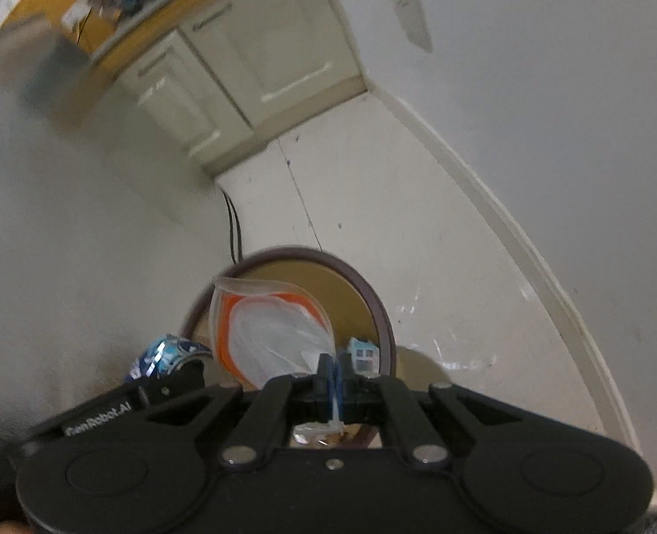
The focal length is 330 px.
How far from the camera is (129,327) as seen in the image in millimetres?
352

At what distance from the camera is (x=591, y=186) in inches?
9.83

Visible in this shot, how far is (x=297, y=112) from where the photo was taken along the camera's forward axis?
0.871m

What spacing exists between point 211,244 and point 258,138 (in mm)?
415

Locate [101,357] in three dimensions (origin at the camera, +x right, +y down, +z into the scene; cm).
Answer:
(-25.4, 9.8, 28.9)

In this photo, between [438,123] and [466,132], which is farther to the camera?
[438,123]

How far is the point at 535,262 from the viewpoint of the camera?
0.440 meters

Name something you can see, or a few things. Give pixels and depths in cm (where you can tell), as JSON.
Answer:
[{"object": "can", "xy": [164, 358], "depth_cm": 20.9}, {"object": "small blue-and-white packet", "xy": [364, 352]}, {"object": "dark cable", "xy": [234, 226]}]

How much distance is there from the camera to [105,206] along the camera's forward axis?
0.394 metres

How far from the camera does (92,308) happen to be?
1.008ft

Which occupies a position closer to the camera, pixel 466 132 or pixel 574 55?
pixel 574 55

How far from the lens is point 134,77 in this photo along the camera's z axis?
1.935 ft

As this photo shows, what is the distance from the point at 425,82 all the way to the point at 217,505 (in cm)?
63.6

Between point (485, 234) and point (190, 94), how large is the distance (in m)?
0.761

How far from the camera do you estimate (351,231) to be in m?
0.665

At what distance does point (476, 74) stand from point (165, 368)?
47.9 centimetres

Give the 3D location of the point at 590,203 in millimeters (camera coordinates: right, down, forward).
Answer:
(281, -73, 264)

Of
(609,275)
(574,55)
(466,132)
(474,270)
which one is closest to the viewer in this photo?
(574,55)
